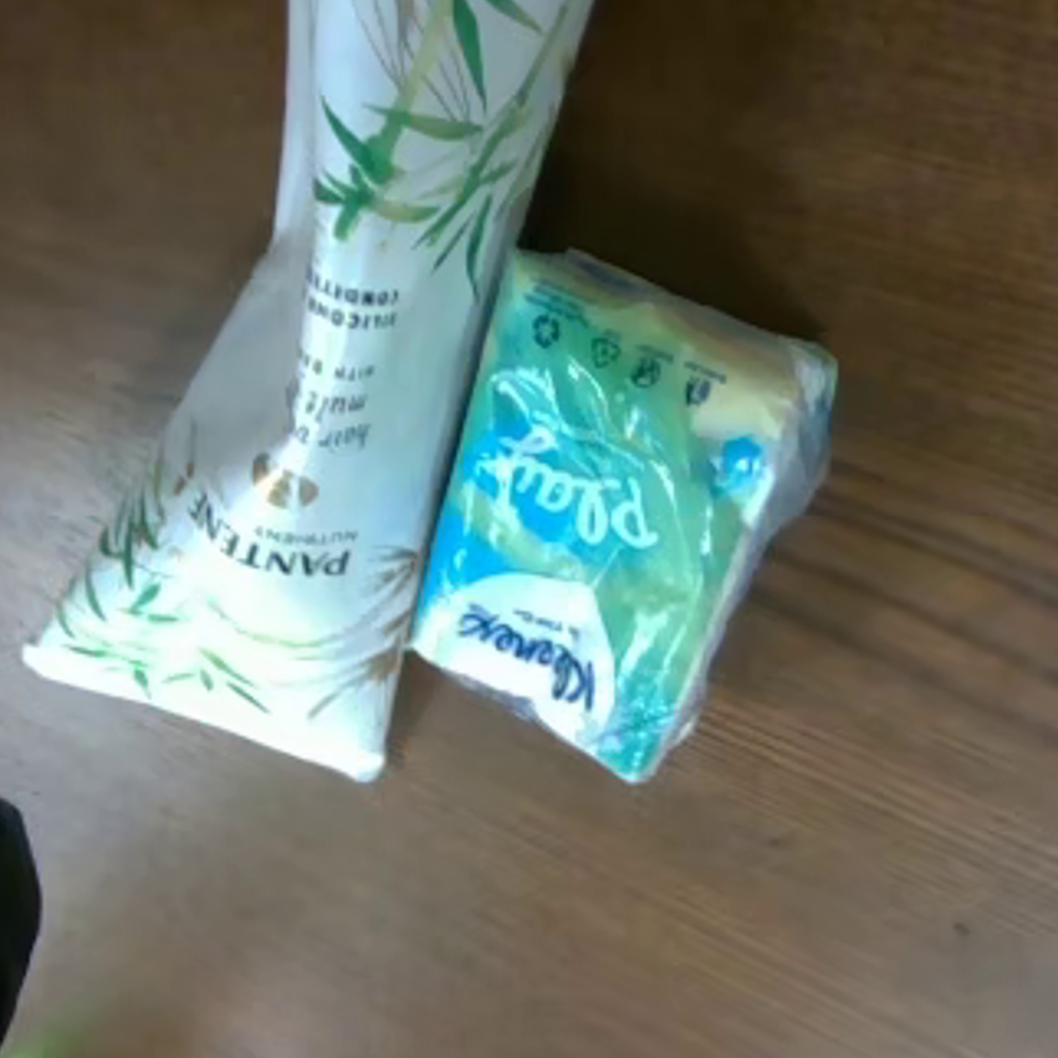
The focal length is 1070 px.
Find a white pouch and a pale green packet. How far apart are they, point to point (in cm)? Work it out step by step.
White pouch: pixel (234, 609), depth ≈ 18.6 cm
Pale green packet: pixel (639, 464), depth ≈ 15.7 cm
Difference across the image ≈ 7.3 cm
Depth difference = 18.6 − 15.7 = 2.9 cm
Total distance = √(difference across the image² + depth difference²) = √(7.3² + 2.9²) = 7.9 cm
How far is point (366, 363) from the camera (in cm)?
15.9
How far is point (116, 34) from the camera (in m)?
0.21
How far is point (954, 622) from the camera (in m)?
0.18
